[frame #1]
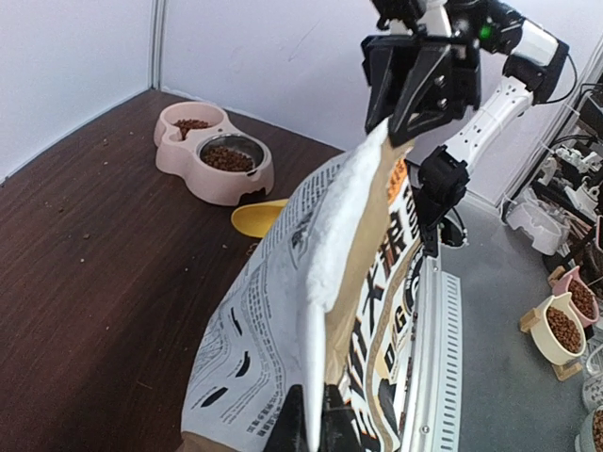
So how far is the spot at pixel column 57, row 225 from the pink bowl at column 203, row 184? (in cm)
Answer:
24 cm
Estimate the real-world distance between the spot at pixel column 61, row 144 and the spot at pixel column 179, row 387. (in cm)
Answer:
55 cm
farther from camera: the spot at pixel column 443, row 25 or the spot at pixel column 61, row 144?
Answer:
the spot at pixel column 61, row 144
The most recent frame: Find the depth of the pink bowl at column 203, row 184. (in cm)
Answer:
48 cm
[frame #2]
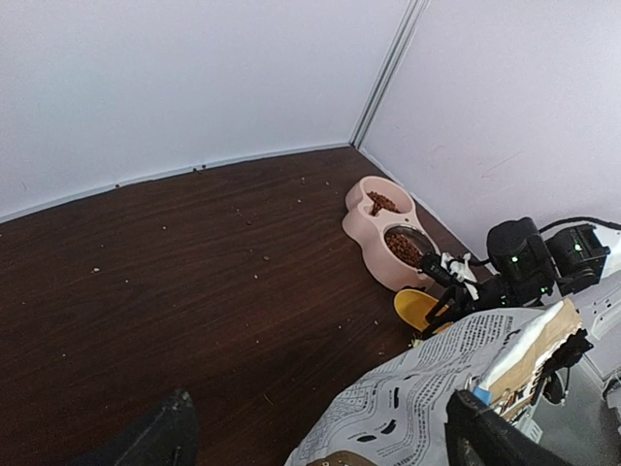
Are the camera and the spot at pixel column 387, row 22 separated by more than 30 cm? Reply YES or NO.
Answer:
YES
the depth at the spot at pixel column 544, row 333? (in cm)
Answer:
21 cm
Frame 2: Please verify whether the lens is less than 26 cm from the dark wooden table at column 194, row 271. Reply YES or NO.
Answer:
NO
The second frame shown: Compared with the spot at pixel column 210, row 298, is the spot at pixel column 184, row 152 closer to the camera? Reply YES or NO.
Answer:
NO
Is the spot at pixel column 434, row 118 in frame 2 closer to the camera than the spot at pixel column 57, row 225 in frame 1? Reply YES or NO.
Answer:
NO
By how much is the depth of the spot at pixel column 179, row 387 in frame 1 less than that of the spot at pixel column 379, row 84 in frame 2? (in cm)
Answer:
56 cm
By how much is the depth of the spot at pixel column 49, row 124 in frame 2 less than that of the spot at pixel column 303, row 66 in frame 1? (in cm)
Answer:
29 cm
